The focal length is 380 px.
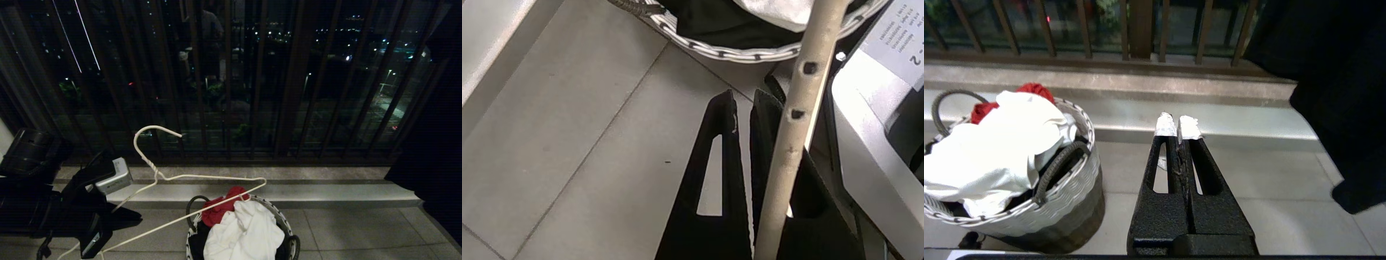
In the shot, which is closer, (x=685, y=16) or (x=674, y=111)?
(x=685, y=16)

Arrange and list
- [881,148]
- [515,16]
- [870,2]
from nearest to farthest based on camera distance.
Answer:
1. [870,2]
2. [881,148]
3. [515,16]

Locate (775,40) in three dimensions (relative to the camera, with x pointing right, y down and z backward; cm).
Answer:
(10.0, -10.8, -45.7)

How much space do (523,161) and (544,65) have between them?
0.212 meters

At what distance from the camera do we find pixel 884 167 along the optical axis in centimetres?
49.9

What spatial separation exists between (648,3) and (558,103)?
1.453 ft

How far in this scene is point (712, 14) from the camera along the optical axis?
0.440m

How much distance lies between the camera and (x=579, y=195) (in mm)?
833

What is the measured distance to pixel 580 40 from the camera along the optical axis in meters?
0.812

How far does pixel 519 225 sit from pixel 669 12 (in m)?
0.618

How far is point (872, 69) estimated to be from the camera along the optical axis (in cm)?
49.7

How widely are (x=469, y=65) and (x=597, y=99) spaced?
24.2 centimetres

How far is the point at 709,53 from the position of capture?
452 millimetres

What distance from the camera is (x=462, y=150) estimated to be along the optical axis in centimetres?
85.9

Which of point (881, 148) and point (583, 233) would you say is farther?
point (583, 233)

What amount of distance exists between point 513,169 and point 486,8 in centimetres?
34.3

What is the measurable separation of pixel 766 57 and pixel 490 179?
698 mm

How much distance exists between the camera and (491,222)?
0.861 m

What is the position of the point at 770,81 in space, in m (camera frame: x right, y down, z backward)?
(0.146, -0.091, -0.712)

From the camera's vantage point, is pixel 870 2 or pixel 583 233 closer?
pixel 870 2

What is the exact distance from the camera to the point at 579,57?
0.814 metres

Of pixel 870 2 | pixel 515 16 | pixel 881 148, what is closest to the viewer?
pixel 870 2

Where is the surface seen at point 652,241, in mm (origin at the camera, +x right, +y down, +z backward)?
(-86, 233, -819)
